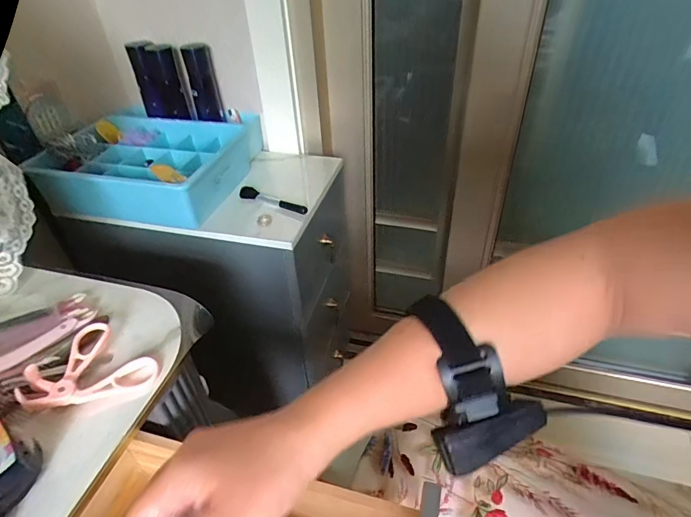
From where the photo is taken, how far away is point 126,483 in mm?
392

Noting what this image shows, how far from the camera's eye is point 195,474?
9.26 inches

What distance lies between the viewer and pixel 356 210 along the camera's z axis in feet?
3.306

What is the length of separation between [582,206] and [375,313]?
808mm

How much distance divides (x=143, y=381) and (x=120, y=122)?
62.1cm

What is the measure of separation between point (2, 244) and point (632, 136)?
54.36 inches

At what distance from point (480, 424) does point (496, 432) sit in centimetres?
1.2

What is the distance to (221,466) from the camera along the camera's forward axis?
23.3 cm

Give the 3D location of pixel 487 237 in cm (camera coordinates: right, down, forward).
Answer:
(43.3, -6.6, 131.7)

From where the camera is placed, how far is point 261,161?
0.810 m

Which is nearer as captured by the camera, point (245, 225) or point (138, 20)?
point (245, 225)

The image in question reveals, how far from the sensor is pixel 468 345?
0.253 m

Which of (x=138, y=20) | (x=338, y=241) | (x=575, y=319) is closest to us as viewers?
(x=575, y=319)

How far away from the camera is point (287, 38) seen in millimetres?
739

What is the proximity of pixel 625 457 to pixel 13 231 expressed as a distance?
1335 mm

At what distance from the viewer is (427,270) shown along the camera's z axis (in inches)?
41.24

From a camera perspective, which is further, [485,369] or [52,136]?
[52,136]

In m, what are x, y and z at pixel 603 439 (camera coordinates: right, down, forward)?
(0.661, 0.465, 1.102)

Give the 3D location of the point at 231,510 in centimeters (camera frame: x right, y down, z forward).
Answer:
(-5.8, 12.9, 22.0)

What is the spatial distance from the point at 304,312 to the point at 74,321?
0.717 meters

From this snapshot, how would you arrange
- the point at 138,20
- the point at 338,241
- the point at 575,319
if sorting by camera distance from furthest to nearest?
the point at 338,241
the point at 138,20
the point at 575,319

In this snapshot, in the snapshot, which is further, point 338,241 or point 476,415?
point 338,241

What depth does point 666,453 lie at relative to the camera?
3.405 ft
